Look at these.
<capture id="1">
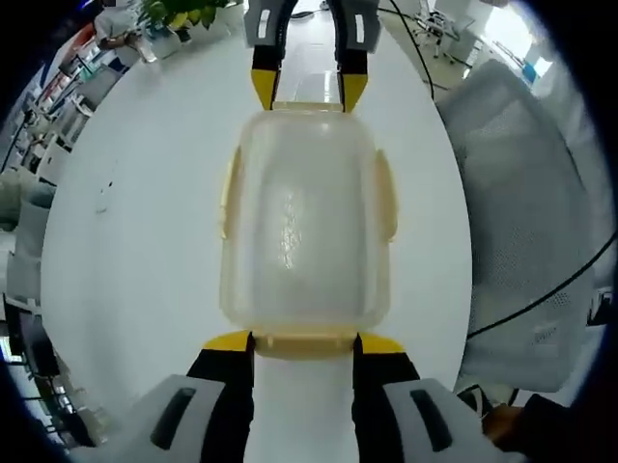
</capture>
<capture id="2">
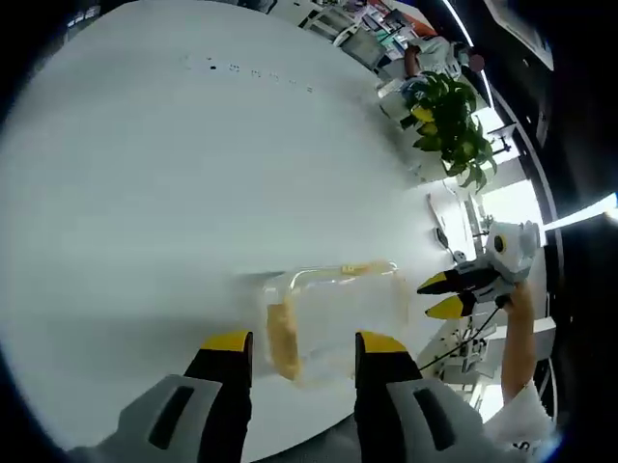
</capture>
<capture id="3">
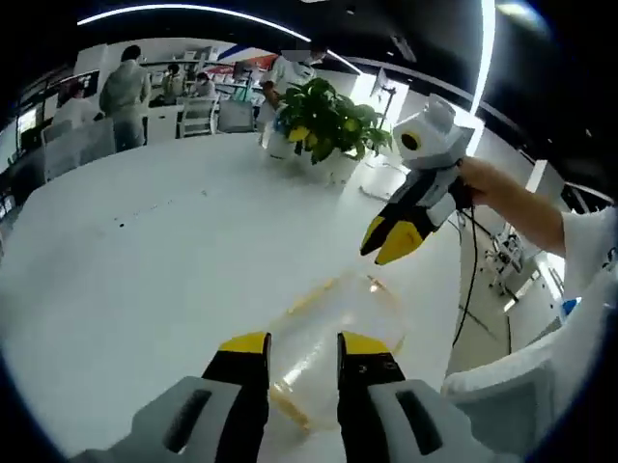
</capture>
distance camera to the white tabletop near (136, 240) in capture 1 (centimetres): 22
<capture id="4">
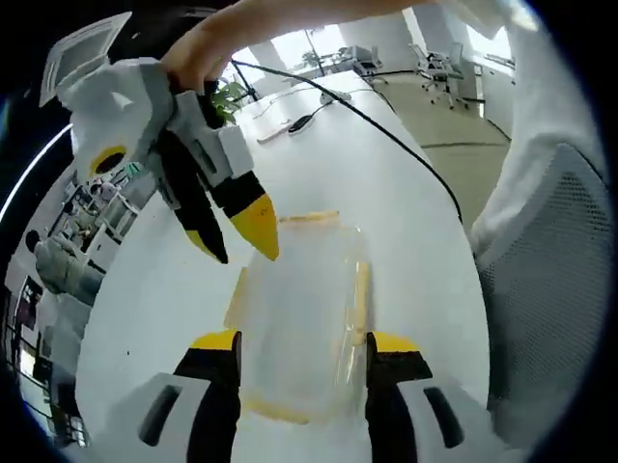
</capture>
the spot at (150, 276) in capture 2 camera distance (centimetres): 14
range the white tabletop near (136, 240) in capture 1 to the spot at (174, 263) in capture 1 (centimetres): 9
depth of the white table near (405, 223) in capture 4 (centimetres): 25
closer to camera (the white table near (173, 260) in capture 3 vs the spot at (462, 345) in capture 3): white table near (173, 260) in capture 3
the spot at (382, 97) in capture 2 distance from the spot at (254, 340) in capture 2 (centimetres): 79
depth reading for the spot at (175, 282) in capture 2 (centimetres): 16
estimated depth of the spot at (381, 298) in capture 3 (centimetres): 31
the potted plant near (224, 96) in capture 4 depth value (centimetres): 48
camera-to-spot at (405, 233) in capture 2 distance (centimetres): 41
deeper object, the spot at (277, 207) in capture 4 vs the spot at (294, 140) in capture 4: spot at (294, 140) in capture 4
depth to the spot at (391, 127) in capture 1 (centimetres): 24
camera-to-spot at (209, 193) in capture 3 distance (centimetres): 43
